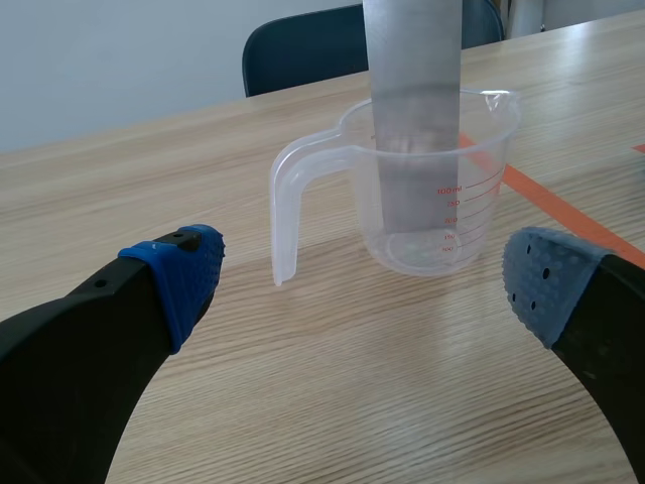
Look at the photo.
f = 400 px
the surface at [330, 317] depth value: 226 millimetres
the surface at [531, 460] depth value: 153 millimetres
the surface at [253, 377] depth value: 200 millimetres
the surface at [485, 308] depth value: 215 millimetres
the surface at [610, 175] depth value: 300 millimetres
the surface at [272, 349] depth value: 213 millimetres
